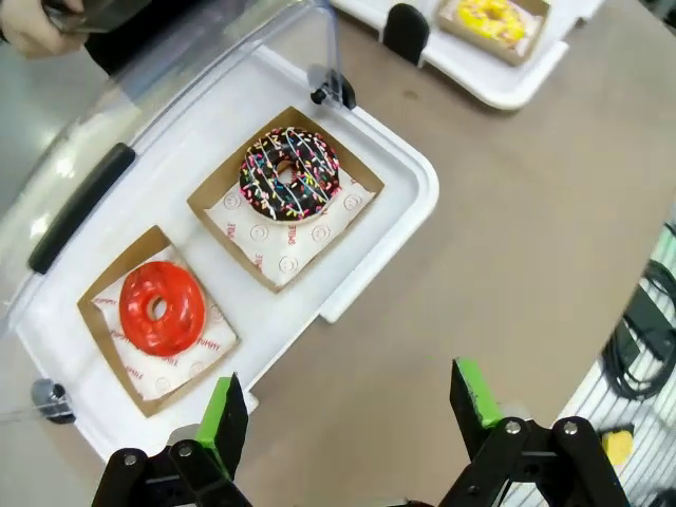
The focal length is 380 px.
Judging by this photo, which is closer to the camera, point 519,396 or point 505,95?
point 519,396

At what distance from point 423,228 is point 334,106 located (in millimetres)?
151

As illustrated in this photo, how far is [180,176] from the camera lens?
380mm

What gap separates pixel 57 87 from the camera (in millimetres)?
1515

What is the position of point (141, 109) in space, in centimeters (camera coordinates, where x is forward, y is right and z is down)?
(19.3, -11.6, -8.8)

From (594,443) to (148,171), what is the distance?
1.442ft

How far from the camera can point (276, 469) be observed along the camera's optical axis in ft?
1.098

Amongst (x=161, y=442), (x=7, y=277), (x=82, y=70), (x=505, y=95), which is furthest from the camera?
(x=82, y=70)

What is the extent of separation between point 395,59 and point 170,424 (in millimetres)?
473

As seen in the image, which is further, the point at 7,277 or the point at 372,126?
the point at 372,126

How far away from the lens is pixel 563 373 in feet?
1.131

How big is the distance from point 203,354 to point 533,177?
15.53 inches

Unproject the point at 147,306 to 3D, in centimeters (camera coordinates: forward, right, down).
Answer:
(32.8, -17.9, 4.6)

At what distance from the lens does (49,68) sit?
1548mm

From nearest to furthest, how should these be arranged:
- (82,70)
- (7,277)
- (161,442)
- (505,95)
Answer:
(7,277) → (161,442) → (505,95) → (82,70)

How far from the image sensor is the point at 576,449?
0.076 m

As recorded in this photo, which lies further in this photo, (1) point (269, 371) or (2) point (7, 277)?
(1) point (269, 371)

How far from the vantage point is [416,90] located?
0.401m

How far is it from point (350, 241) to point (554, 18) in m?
0.455

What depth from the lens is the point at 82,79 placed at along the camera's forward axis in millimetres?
1514

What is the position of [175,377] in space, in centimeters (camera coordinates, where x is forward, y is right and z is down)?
(34.1, -15.9, 11.8)

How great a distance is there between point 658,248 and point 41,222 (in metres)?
0.825

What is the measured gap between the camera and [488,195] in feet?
1.240
